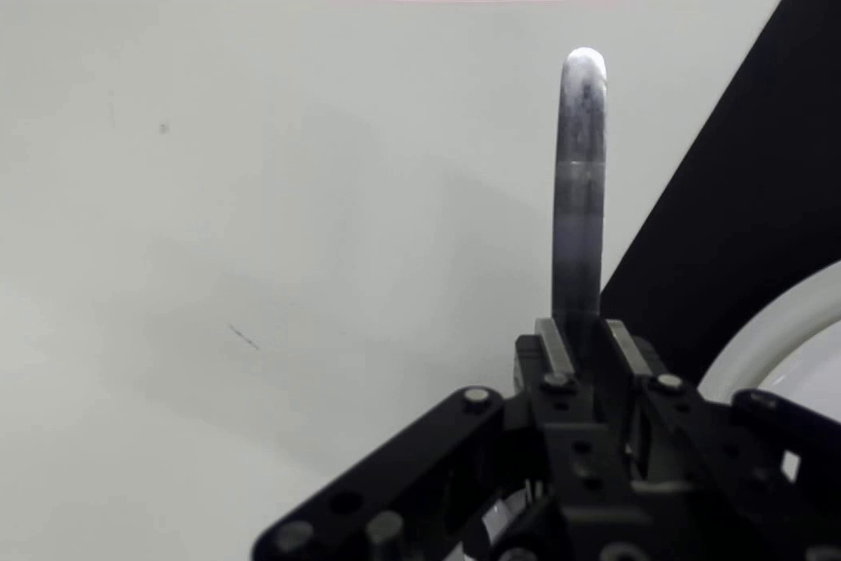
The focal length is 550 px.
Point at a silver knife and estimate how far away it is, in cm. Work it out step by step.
Location: (579, 200)
Opposite edges: (574, 319), (585, 47)
Size in the image = √((585 − 574)² + (319 − 47)²) = 272 px
Actual size ≈ 7.9 cm
Depth = focal length × actual size / size in the image = 550 × 7.9 / 272 = 16.0 cm
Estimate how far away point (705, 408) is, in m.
0.11
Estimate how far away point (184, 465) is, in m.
0.35
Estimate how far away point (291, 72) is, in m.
0.25
